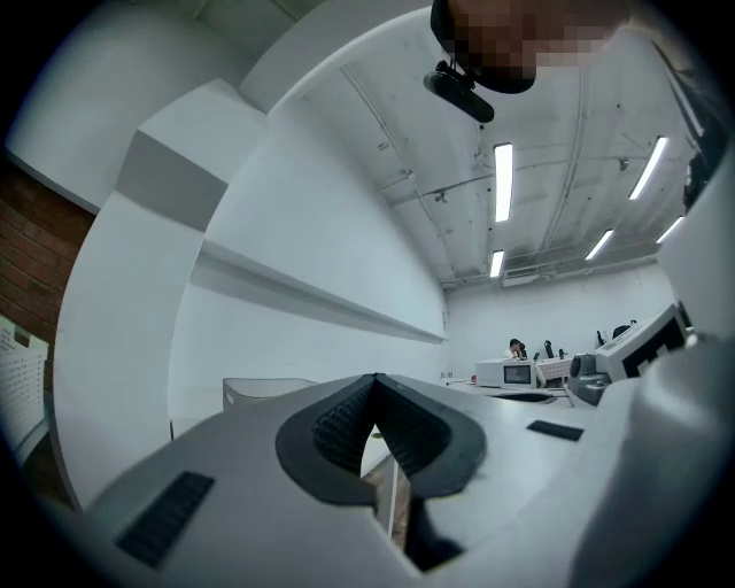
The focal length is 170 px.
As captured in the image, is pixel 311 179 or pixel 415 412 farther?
pixel 311 179

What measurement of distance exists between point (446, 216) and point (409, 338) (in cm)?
206.9

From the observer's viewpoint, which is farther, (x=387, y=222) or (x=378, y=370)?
(x=387, y=222)

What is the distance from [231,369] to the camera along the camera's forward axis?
60.1cm

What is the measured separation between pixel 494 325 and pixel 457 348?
1200mm

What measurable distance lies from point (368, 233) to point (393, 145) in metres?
1.027

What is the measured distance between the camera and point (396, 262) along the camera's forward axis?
6.663ft

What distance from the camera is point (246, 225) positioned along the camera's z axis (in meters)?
0.625

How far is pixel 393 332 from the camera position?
1963 mm

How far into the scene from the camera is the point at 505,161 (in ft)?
4.014

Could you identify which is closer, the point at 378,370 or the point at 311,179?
the point at 311,179

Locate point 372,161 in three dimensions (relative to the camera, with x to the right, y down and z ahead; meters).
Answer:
(0.019, -1.456, 1.676)

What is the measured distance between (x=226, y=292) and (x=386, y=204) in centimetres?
204.9

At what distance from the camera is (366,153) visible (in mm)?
1589

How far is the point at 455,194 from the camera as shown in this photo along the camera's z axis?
2.216 metres

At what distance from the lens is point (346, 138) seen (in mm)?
1427

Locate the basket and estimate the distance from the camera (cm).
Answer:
(258, 392), 42.7 cm

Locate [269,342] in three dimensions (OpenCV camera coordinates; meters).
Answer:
(-0.512, 0.260, 0.784)
